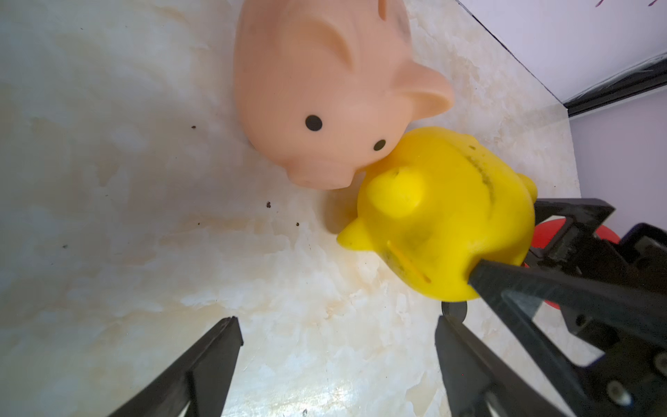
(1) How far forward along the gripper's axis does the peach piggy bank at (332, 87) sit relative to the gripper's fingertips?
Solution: 4.7 centimetres
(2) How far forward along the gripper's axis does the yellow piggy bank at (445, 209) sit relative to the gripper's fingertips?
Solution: 4.8 centimetres
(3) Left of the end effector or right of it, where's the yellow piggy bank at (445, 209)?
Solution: right
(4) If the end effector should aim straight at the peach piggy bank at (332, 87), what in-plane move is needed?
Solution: left 0.1 centimetres, then up 8.3 centimetres
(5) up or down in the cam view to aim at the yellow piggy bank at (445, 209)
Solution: up
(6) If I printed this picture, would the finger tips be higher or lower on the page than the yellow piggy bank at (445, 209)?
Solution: lower
